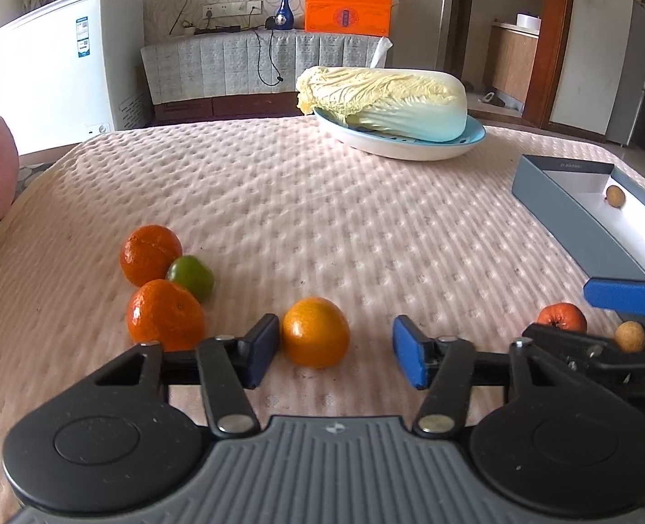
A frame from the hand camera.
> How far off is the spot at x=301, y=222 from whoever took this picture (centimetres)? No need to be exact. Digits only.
25
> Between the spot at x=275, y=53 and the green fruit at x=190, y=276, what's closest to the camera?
green fruit at x=190, y=276
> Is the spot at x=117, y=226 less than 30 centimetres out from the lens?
Yep
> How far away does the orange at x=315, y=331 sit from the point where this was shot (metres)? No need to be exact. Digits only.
0.15
